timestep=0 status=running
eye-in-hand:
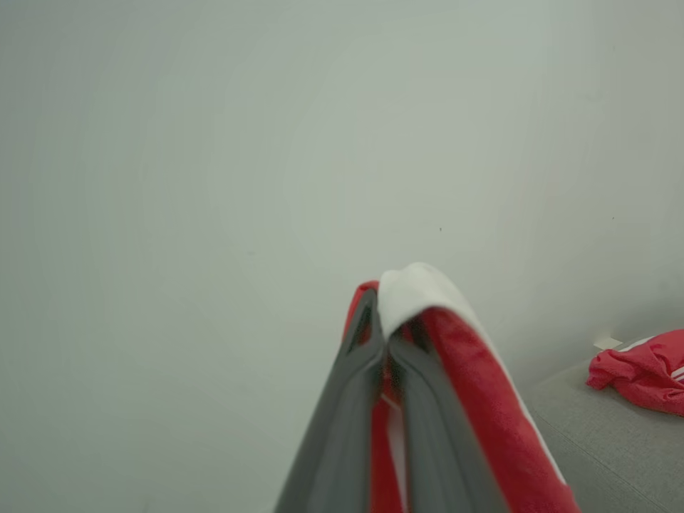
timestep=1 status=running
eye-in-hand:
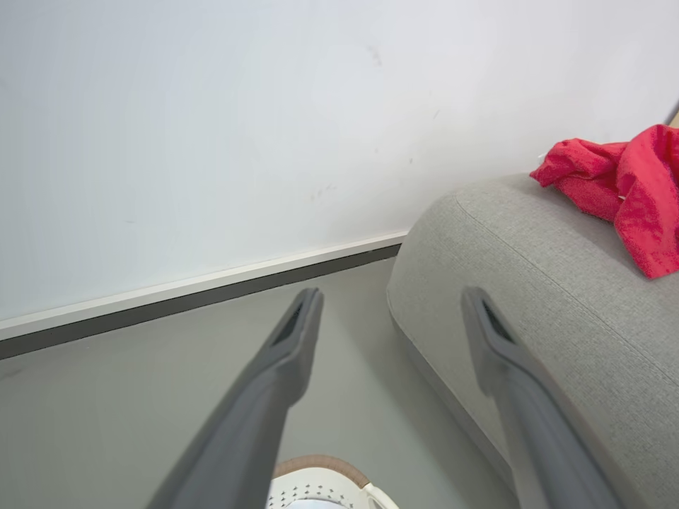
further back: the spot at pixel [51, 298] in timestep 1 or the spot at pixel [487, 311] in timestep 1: spot at pixel [51, 298] in timestep 1
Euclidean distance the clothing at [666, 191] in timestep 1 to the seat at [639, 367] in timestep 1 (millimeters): 206
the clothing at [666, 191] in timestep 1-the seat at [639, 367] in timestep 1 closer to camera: seat
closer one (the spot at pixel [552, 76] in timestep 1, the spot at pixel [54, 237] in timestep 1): spot at pixel [54, 237] in timestep 1
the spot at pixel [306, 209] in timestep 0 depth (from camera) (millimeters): 605
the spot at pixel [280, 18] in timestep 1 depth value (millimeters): 454
